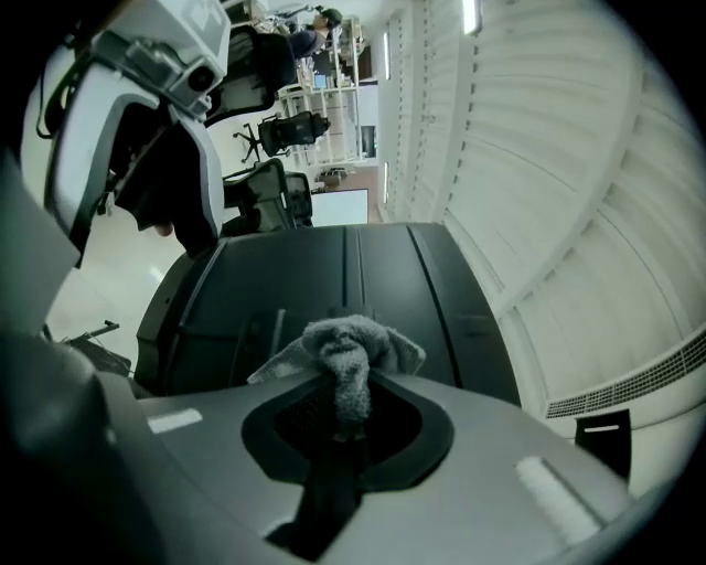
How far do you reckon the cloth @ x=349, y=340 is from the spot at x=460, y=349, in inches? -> 7.4 in
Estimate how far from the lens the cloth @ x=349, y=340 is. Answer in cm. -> 9.6 cm
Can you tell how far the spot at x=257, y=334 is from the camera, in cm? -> 12.8 cm
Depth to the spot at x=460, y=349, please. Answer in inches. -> 7.7 in
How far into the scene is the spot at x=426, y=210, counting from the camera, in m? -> 2.800 m
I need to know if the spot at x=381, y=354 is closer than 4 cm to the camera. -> No
